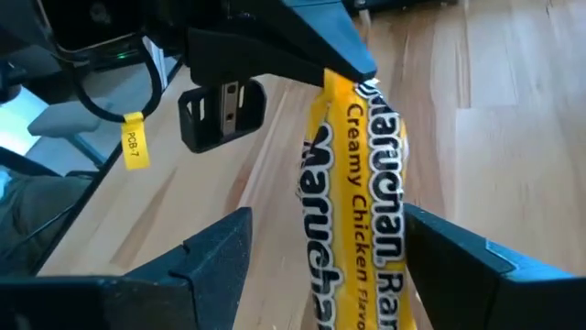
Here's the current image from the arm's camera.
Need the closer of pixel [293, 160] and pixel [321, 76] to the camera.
Pixel [321, 76]
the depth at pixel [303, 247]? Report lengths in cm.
22.4 cm
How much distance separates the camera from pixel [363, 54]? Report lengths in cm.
10.7 cm
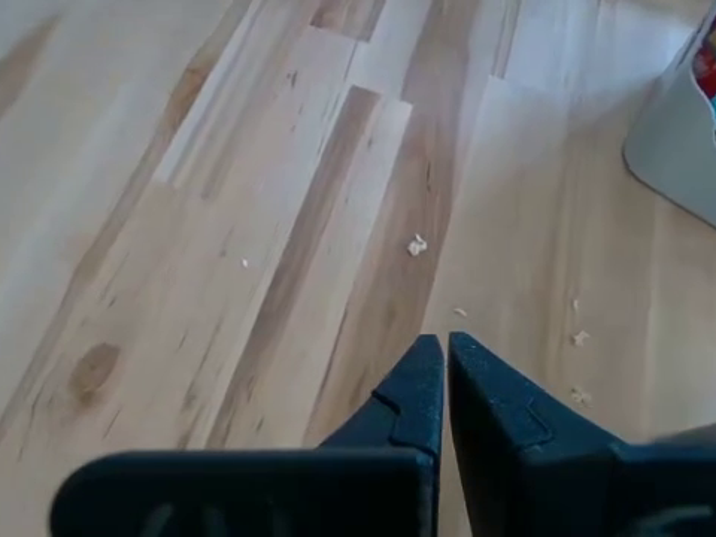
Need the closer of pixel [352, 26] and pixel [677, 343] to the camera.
Pixel [677, 343]
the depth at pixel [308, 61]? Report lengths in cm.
33.3 cm
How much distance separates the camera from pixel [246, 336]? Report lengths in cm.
26.3 cm
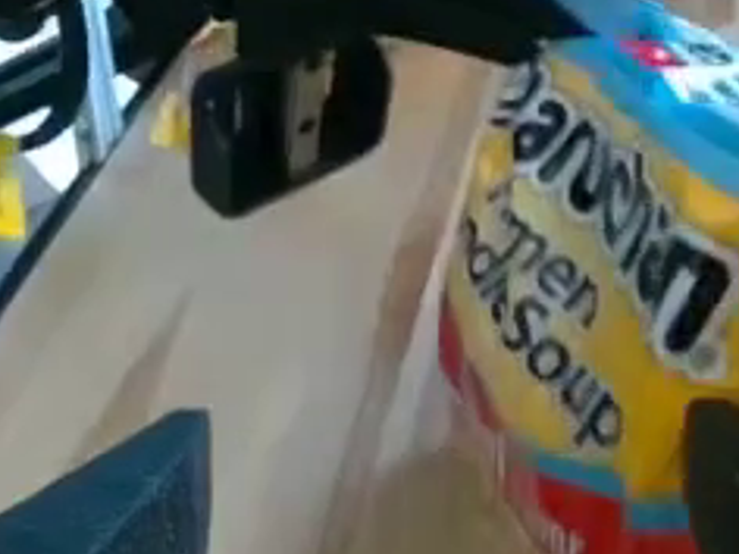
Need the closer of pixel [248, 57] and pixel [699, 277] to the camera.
Pixel [699, 277]
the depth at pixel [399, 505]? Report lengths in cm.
23.7 cm
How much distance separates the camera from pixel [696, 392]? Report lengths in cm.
11.7 cm
